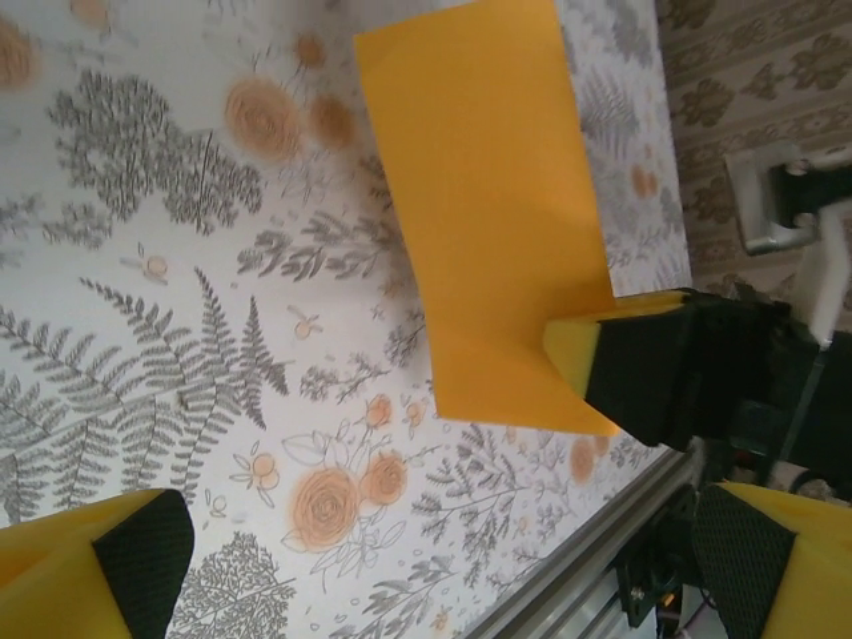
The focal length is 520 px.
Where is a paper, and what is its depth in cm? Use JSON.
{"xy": [469, 92], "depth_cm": 22.5}
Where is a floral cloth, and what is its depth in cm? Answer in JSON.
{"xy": [214, 333], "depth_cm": 22.8}
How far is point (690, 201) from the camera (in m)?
0.772
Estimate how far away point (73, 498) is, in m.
0.186
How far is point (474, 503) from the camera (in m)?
0.343
